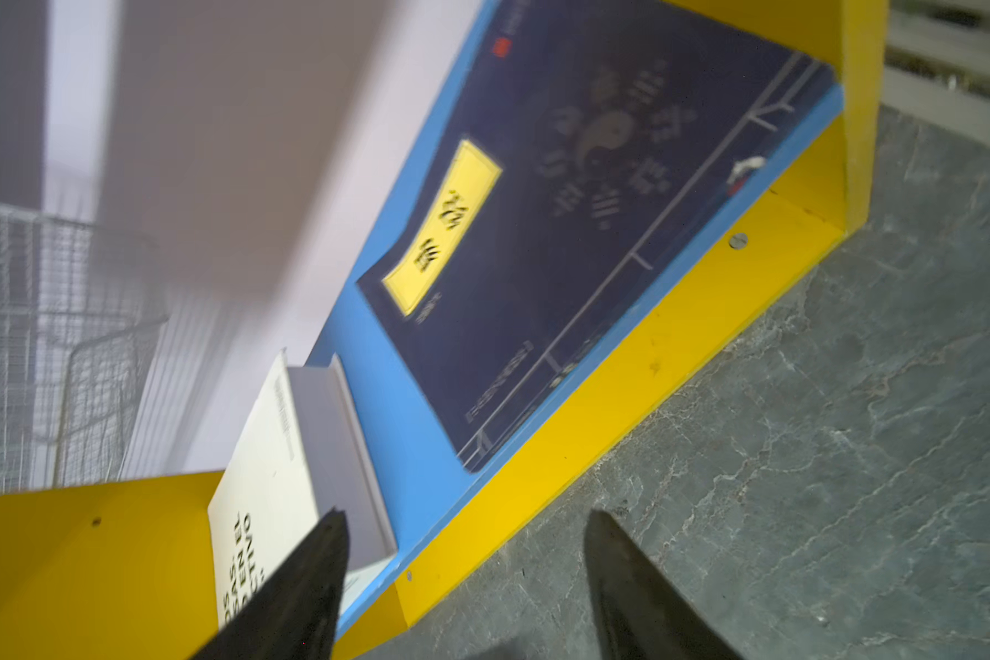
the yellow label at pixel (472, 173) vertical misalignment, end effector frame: up 6 centimetres
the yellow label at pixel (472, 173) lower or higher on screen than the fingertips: higher
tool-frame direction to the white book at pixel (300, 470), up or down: down
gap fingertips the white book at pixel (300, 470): 17 centimetres
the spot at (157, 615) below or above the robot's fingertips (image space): below
